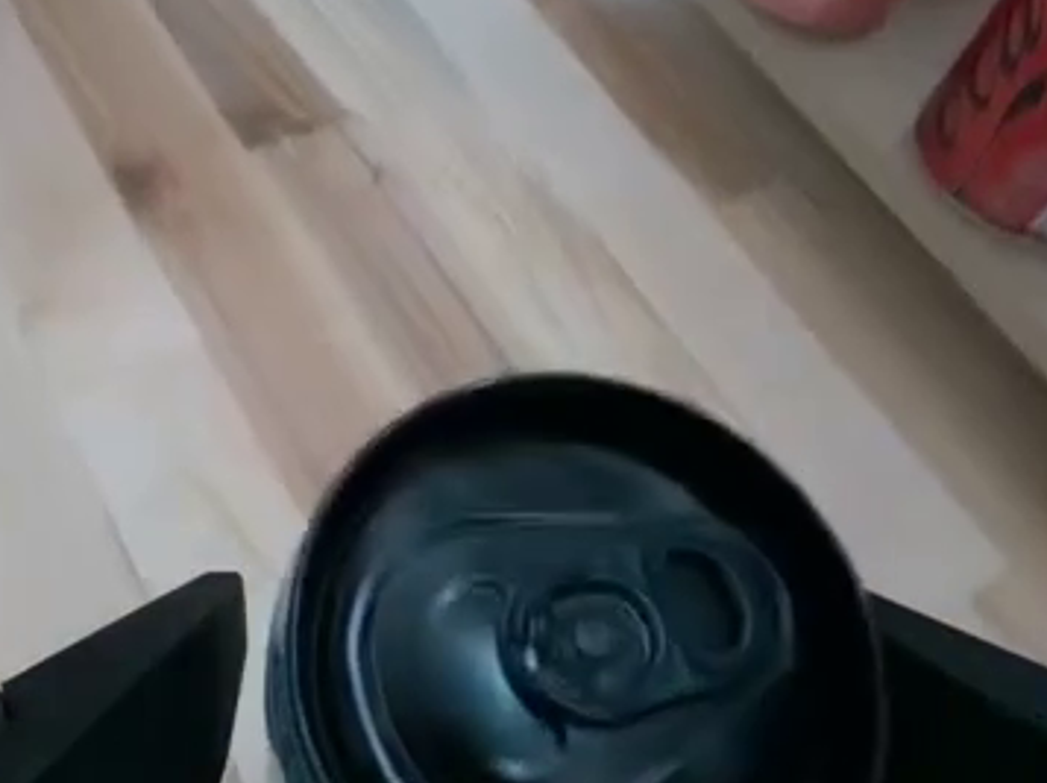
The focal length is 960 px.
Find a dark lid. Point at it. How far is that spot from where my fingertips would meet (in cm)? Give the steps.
Where the fingertips would meet: at (528, 616), depth ~ 10.9 cm
Dark lid: at (579, 623), depth ~ 9.1 cm
Forward = object depth - fingertip depth = 9.1 - 10.9 = -1.8 cm
Right of the fingertips ~ 0.3 cm
Down from the fingertips ~ -0.2 cm
Total distance = sqrt(forward**2 + right**2 + down**2) = sqrt((-1.8)**2 + 0.3**2 + (-0.2)**2) = 1.8 cm
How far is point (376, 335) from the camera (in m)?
0.28
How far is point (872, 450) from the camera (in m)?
0.29
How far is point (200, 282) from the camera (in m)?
0.28
